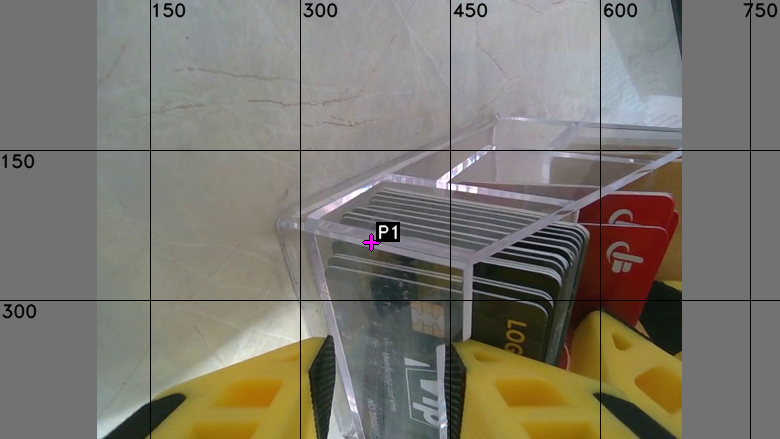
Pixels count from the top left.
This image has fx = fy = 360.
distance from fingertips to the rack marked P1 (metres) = 0.032
